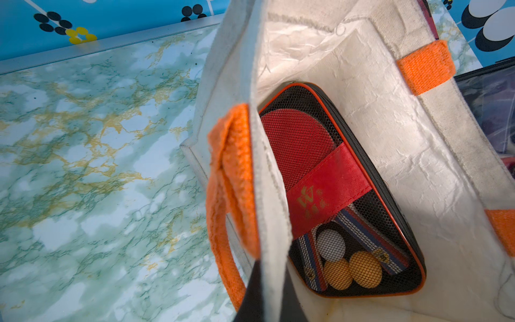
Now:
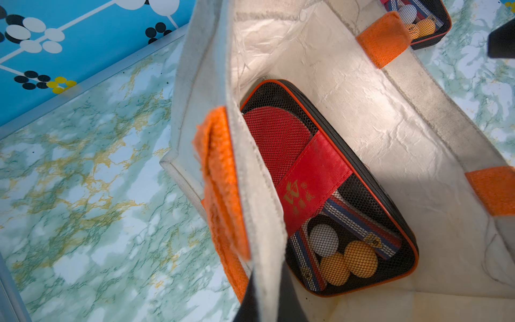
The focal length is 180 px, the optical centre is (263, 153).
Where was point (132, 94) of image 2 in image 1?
[158, 65]
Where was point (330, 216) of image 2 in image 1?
[342, 226]
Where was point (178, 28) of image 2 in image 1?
[213, 15]
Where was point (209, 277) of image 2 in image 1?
[206, 267]
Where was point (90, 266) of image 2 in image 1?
[78, 235]
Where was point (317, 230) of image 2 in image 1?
[325, 235]
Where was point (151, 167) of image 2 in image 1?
[165, 142]
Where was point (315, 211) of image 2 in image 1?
[327, 219]
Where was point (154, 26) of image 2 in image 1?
[191, 6]
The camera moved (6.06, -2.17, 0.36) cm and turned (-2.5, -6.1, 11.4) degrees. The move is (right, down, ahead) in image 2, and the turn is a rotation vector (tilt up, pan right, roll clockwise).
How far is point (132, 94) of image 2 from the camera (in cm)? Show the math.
In image 1: (158, 65)
Lens distortion: small, but non-square pixels can throw off triangulation
Estimated depth ≈ 32.6 cm
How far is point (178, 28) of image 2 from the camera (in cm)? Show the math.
In image 1: (213, 15)
Lens distortion: small, but non-square pixels can throw off triangulation
Estimated depth ≈ 37.6 cm
